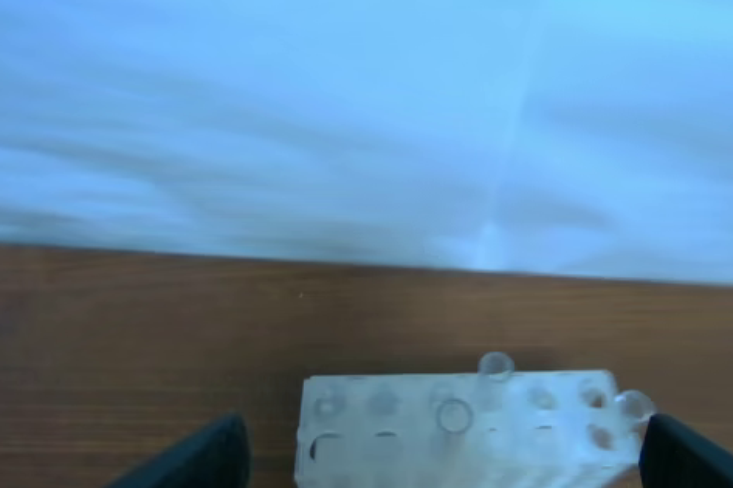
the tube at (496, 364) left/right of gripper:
right
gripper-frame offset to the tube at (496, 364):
28 millimetres to the right, 119 millimetres down and 176 millimetres forward
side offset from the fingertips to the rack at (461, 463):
6 millimetres to the right
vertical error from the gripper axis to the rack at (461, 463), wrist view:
152 millimetres down
